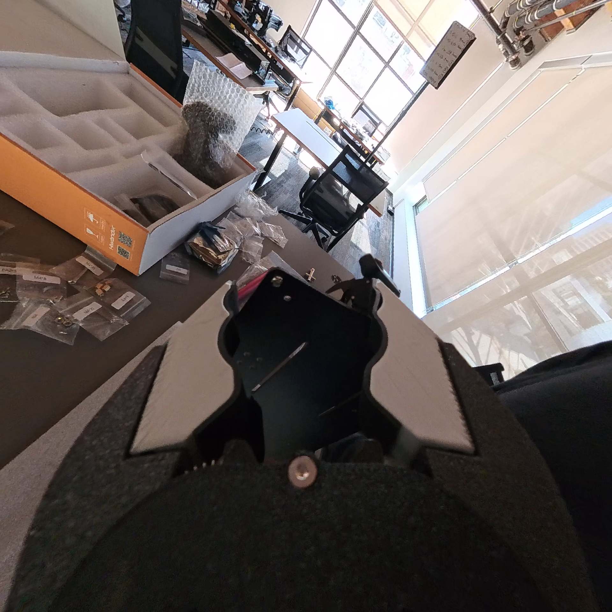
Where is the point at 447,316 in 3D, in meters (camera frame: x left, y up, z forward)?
(-1.314, -0.102, 2.387)

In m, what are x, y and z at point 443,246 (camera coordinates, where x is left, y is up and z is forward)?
(-1.641, 0.707, 3.056)

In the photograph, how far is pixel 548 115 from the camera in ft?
9.384

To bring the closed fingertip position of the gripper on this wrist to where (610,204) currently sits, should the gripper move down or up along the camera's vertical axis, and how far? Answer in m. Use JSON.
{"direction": "up", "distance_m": 0.660}

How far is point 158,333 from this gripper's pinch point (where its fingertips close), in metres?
0.274

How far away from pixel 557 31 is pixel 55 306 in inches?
263.50

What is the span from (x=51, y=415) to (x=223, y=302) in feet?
0.873

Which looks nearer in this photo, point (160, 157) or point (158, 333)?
point (158, 333)

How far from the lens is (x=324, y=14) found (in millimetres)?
4551

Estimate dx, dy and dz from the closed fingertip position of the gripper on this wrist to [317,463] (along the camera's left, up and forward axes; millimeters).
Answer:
(-2, -47, -99)

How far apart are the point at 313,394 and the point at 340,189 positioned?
2.505 m

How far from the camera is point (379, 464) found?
5.3 centimetres

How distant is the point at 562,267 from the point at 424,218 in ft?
8.067

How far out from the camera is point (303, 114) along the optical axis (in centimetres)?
254.1

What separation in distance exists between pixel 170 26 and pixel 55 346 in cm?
222.7

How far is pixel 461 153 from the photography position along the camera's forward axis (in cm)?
426.9

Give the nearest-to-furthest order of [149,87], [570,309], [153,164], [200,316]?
[200,316] < [153,164] < [149,87] < [570,309]

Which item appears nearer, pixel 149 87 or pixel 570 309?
pixel 149 87

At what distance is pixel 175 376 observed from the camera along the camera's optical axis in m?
0.077

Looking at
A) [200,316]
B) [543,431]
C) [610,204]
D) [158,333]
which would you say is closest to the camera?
[200,316]

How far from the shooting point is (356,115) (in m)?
4.180

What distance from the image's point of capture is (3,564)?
0.189 metres

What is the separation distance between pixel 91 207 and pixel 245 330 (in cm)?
30.2

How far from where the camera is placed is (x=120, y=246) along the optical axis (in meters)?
0.327

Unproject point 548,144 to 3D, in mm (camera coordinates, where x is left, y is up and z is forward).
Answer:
(-2439, 1626, 2580)

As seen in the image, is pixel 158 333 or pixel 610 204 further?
pixel 610 204

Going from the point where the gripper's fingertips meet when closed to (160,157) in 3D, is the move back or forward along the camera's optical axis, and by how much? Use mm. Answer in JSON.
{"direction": "forward", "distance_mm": 268}
